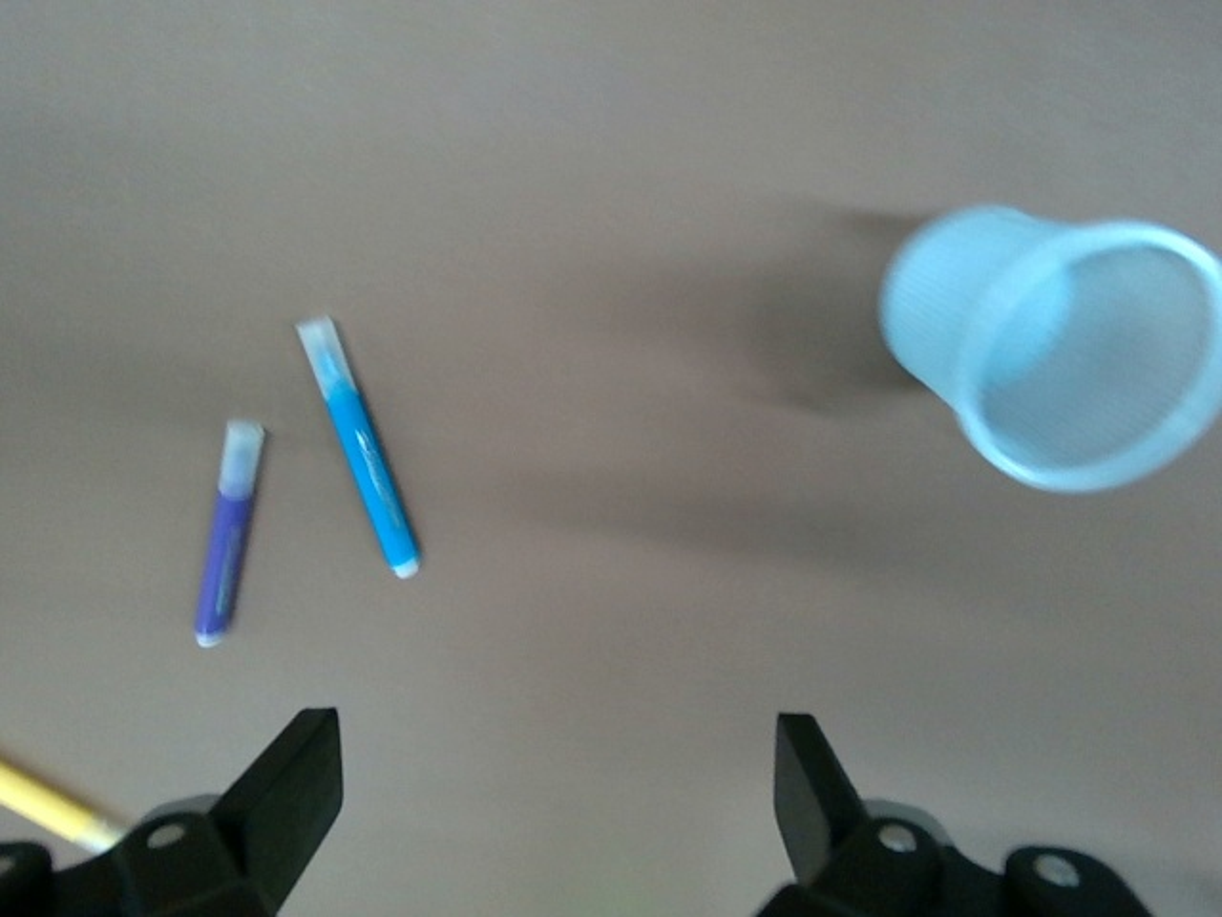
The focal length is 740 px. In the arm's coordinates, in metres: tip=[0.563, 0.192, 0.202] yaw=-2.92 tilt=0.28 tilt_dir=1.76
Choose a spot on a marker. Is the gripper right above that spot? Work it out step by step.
Marker: pixel (319, 339)
Where the gripper would land: (591, 420)
Offset right in the picture ≈ -0.122 m
Offset up in the picture ≈ 0.042 m
Picture right, in the arm's axes = (cos(yaw), sin(yaw)) = (cos(-2.92), sin(-2.92)) = (-0.976, -0.220)
Picture up, in the arm's axes = (-sin(yaw), cos(yaw)) = (0.220, -0.976)
Move = offset right × picture right + offset up × picture up = -0.122 × (-0.976, -0.220) + 0.042 × (0.220, -0.976) = (0.128, -0.014) m
New position = tip + move = (0.563, 0.192) + (0.128, -0.014) = (0.691, 0.178) m
Distance to move = √(0.128² + (-0.014)²) = 0.129 m
Lined up (within 0.02 m)? 0.129 ≥ 0.02, so no
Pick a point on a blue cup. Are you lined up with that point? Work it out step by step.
Blue cup: pixel (1066, 339)
Where the gripper would land: (591, 420)
Offset right in the picture ≈ 0.209 m
Offset up in the picture ≈ 0.043 m
Picture right, in the arm's axes = (cos(yaw), sin(yaw)) = (cos(-2.92), sin(-2.92)) = (-0.976, -0.220)
Picture up, in the arm's axes = (-sin(yaw), cos(yaw)) = (0.220, -0.976)
Move = offset right × picture right + offset up × picture up = 0.209 × (-0.976, -0.220) + 0.043 × (0.220, -0.976) = (-0.195, -0.088) m
New position = tip + move = (0.563, 0.192) + (-0.195, -0.088) = (0.368, 0.104) m
Distance to move = √((-0.195)² + (-0.088)²) = 0.214 m
Lined up (within 0.02 m)? 0.214 ≥ 0.02, so no
